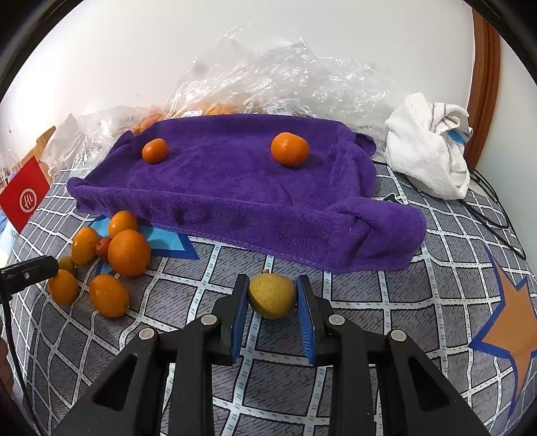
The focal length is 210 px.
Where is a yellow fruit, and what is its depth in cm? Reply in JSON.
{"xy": [271, 292], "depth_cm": 10.1}
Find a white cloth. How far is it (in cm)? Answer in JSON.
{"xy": [428, 137], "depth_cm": 17.2}
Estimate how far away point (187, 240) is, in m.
0.165
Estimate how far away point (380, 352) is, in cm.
6.0
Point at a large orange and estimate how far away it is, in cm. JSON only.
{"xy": [289, 149], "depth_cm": 20.5}
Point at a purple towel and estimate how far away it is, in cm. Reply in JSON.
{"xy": [221, 186], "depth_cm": 20.7}
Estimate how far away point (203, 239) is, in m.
0.165
